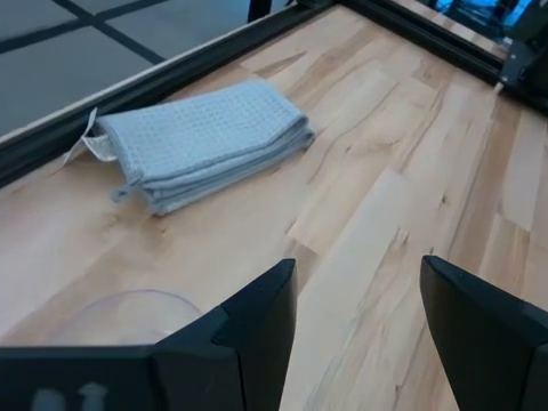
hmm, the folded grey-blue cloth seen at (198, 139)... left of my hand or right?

I'm going with left.

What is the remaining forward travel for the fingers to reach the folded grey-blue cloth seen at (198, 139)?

Estimated 9.3 in.

